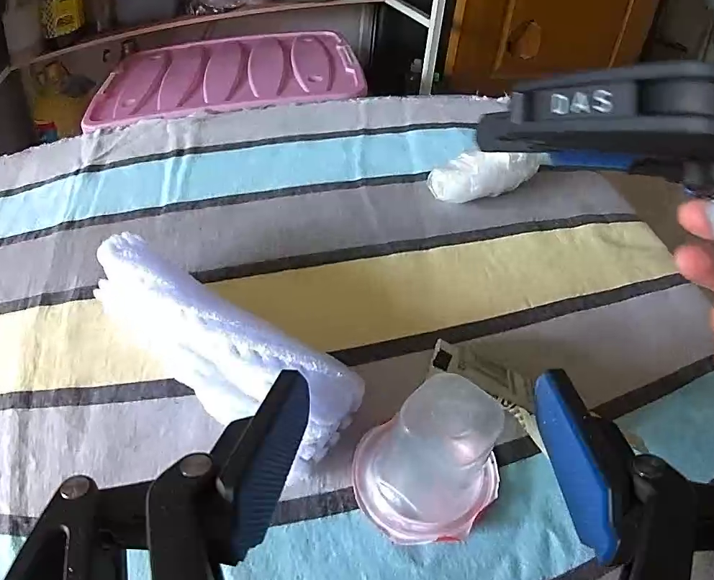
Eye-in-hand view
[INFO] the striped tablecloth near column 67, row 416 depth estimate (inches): 6
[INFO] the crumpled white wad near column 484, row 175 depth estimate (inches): 9
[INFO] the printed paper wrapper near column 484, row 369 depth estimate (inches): 5
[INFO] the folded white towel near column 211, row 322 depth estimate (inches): 5
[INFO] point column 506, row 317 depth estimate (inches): 7
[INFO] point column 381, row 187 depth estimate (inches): 9
